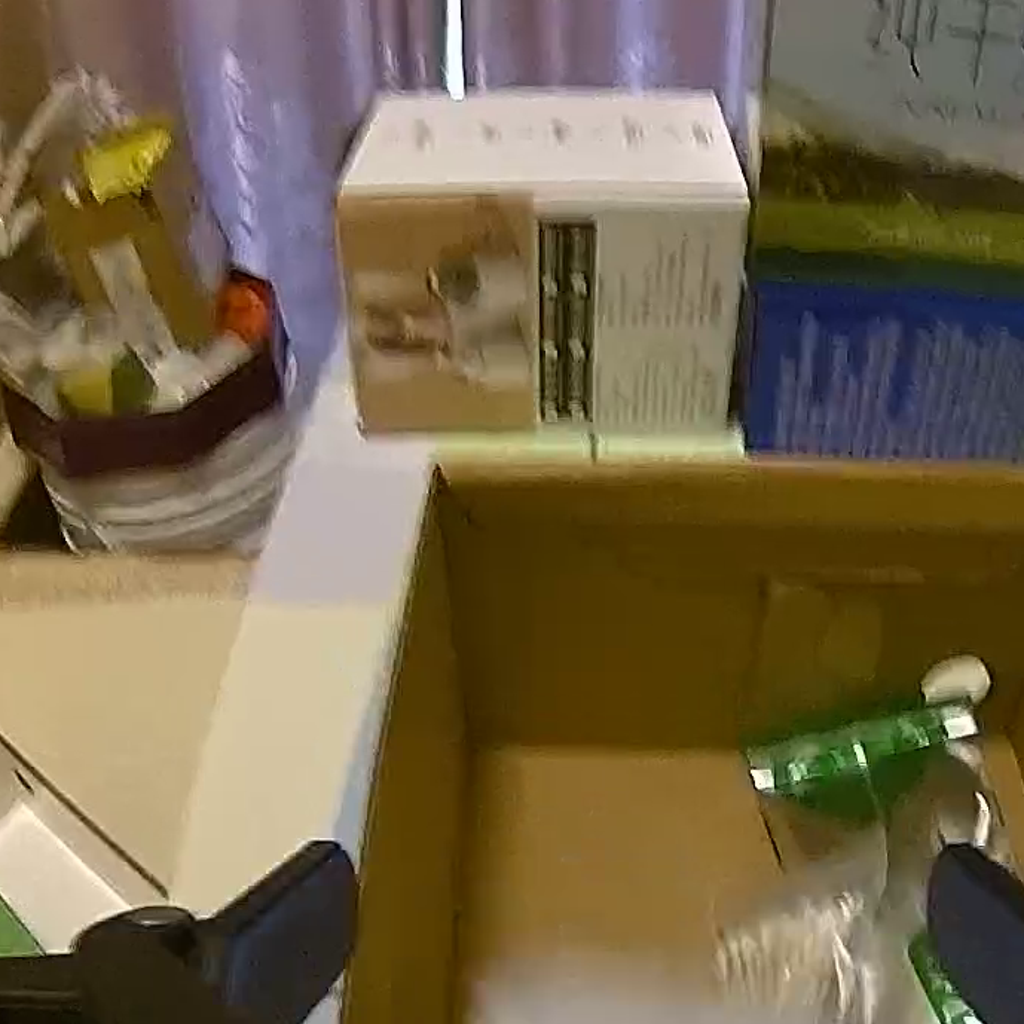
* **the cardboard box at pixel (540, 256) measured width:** 18.0 cm.
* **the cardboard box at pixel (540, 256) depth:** 47.5 cm.
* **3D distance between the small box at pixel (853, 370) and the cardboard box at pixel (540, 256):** 15.4 cm.
